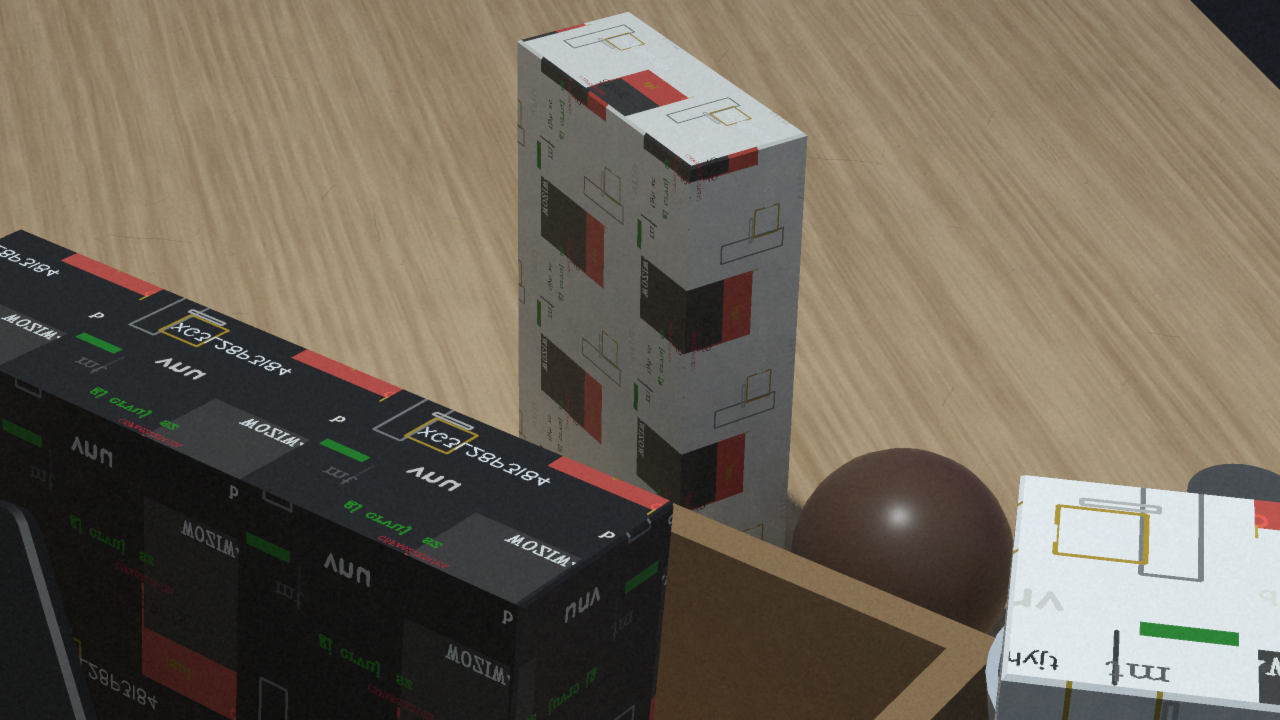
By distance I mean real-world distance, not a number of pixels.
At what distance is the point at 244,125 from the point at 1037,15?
0.351 m

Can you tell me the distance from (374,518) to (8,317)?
125 millimetres

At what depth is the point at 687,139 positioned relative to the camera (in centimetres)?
81.1

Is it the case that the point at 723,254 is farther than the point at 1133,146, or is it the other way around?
the point at 1133,146

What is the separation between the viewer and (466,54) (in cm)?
122.0

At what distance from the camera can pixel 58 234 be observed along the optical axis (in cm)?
108.5

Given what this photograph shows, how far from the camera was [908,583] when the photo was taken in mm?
831

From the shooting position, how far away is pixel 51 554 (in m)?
0.682

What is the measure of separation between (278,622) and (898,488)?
25.0 centimetres

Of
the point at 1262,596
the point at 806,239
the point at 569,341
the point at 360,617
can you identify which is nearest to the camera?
the point at 1262,596

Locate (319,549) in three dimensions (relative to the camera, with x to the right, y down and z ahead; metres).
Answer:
(-0.069, 0.041, 0.627)

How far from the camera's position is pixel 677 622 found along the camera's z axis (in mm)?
817

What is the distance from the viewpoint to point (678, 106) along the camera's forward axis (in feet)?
2.718

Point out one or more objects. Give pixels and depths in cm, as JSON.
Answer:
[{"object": "box", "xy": [658, 271], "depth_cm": 82.9}]

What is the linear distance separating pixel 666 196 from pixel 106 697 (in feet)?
0.729

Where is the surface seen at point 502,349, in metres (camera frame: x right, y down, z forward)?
(-0.048, -0.004, 1.022)

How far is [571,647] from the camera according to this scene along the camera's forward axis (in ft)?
2.038

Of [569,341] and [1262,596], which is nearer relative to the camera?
[1262,596]
